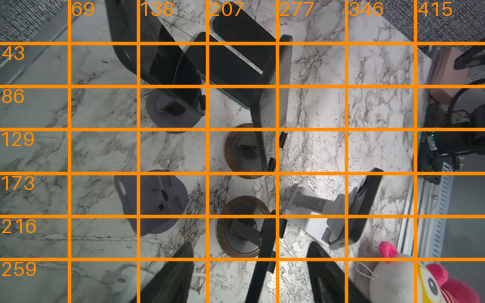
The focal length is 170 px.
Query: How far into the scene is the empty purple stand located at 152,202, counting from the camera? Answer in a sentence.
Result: Looking through the camera, the empty purple stand located at 152,202 is about 7.3 inches away.
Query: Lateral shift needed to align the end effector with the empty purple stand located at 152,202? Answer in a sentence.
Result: Compared with the fingertips, the empty purple stand located at 152,202 sits off to the side by 4.1 inches to the left.
